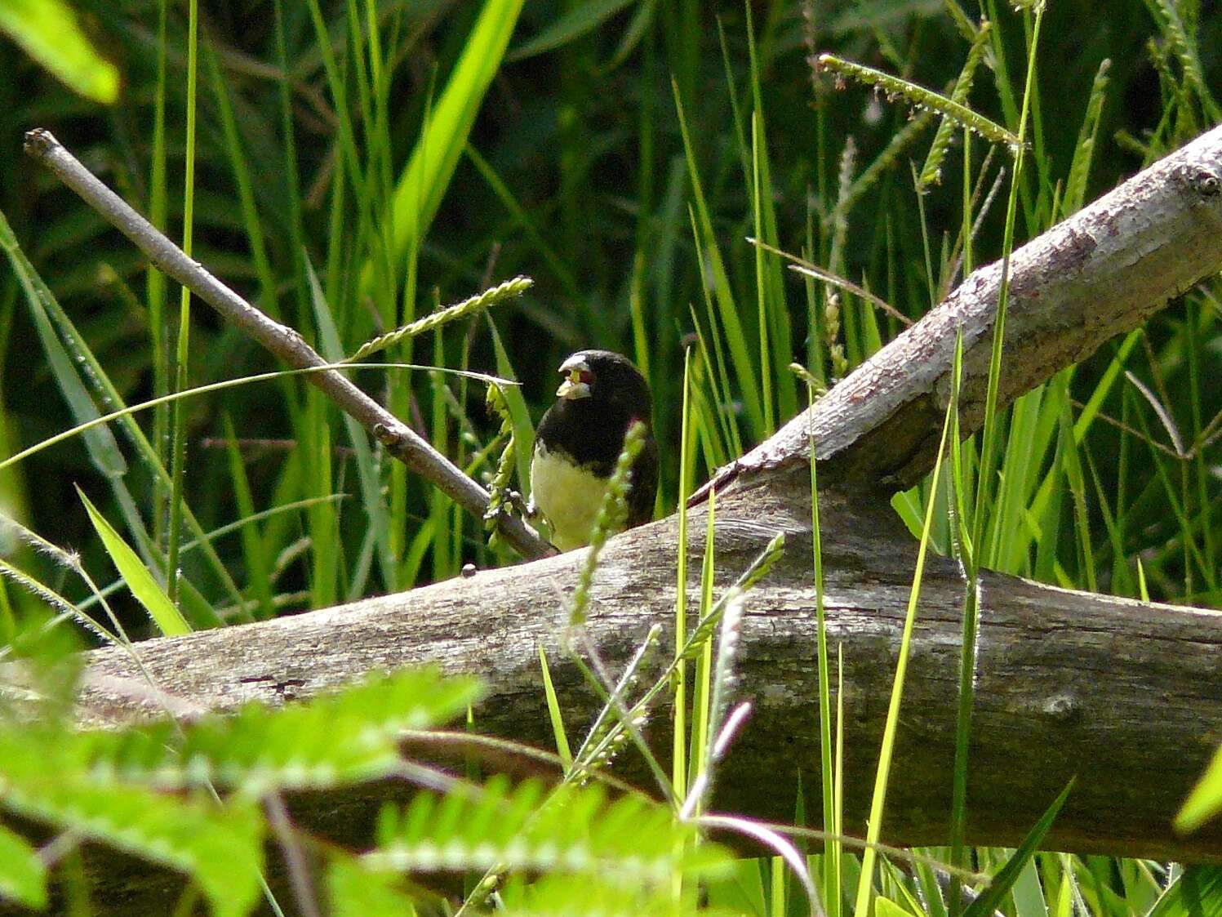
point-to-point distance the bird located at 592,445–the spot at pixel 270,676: 14.3 inches
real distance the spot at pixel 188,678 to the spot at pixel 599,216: 23.9 inches
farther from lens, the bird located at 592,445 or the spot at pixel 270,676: the bird located at 592,445
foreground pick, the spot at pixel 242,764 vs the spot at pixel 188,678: the spot at pixel 242,764
